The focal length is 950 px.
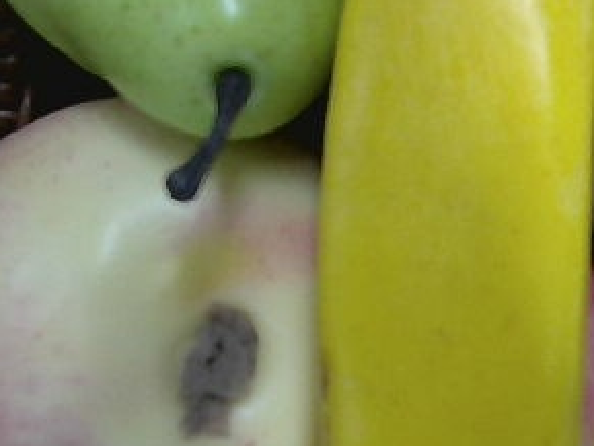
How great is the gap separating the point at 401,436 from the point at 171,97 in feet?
0.188

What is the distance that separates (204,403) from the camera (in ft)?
0.490

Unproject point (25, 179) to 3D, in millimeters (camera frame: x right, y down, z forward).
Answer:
(-40, -7, 148)

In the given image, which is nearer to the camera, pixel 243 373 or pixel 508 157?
pixel 508 157

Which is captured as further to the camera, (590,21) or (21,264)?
(21,264)

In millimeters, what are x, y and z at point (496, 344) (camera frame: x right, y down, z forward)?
(26, 16, 124)

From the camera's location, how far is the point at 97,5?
13.4 cm

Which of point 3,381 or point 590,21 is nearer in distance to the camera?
point 590,21

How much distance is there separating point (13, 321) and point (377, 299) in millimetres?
54

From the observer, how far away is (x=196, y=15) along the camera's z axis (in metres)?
0.129

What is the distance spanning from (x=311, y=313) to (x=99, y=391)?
0.112 feet

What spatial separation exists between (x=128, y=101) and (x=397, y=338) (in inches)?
2.35

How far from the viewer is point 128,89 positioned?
0.464ft

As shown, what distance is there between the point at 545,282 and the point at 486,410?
0.062ft

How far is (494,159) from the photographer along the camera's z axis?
120 millimetres

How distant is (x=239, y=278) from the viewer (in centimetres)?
15.0

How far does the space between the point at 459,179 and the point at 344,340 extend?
1.12 inches

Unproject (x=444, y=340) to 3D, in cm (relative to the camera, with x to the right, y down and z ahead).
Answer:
(2.0, 1.6, 12.6)

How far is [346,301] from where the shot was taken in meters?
0.132

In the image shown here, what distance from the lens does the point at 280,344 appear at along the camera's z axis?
0.502ft

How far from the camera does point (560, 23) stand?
120 mm
